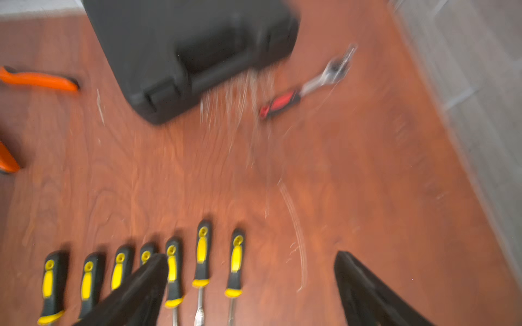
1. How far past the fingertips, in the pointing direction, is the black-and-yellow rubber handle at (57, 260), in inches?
Approx. 2.6 in.
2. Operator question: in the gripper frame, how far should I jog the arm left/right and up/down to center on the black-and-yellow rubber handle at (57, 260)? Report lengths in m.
Move the gripper 0.214 m left and 0.090 m down.
